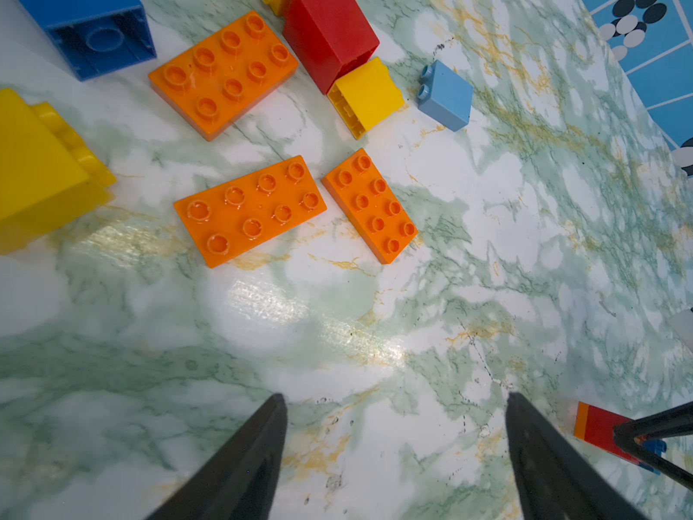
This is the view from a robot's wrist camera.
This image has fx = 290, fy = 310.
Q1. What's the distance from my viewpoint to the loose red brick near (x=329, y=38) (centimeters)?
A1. I'd say 15.3 centimeters.

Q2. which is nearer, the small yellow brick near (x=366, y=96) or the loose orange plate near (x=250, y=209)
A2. The loose orange plate is the nearer one.

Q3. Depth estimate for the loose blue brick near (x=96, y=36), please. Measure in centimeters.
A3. 11.6 centimeters, roughly.

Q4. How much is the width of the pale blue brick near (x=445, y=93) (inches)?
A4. Probably around 1.8 inches.

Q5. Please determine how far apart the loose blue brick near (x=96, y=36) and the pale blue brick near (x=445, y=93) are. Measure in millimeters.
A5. It comes to 189 millimeters.

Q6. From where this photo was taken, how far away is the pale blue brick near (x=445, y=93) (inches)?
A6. I'd say 8.5 inches.

